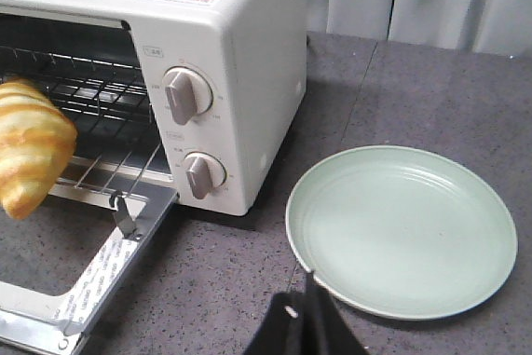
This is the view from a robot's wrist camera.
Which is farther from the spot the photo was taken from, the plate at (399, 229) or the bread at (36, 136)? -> plate
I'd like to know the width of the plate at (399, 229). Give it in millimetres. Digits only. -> 194
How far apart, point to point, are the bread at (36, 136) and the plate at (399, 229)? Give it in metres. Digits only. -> 0.31
